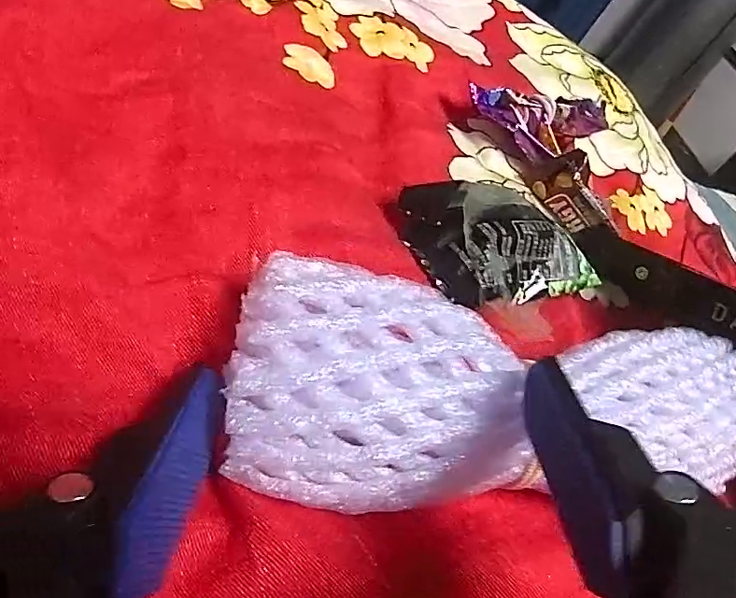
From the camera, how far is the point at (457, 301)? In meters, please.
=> 0.17 meters
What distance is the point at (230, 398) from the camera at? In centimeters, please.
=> 11 centimeters
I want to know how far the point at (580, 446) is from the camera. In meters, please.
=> 0.09 meters
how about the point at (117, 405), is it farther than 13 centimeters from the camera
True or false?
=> False
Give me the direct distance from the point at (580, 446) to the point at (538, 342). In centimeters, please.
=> 9 centimeters
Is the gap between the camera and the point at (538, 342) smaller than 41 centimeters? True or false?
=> True
